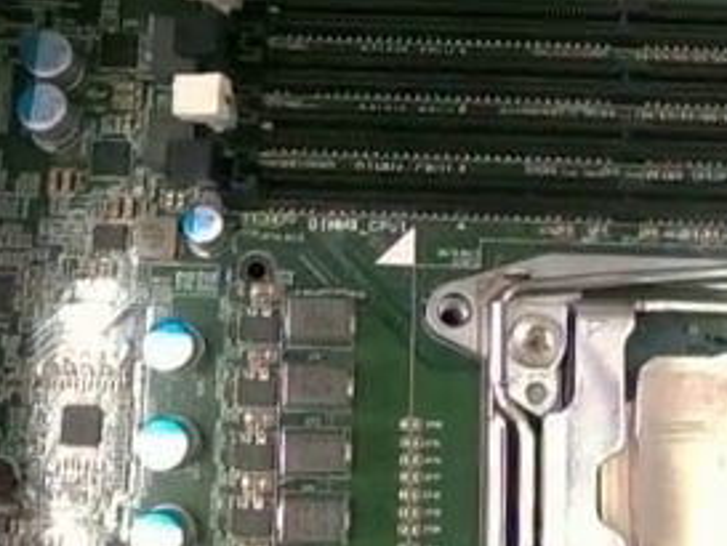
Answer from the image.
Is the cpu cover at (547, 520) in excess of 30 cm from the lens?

No

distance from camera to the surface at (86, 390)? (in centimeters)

Approximately 17 cm.

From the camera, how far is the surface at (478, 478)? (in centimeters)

I'd say 17 cm.

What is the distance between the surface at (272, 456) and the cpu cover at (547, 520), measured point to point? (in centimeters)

The distance is about 4 cm.

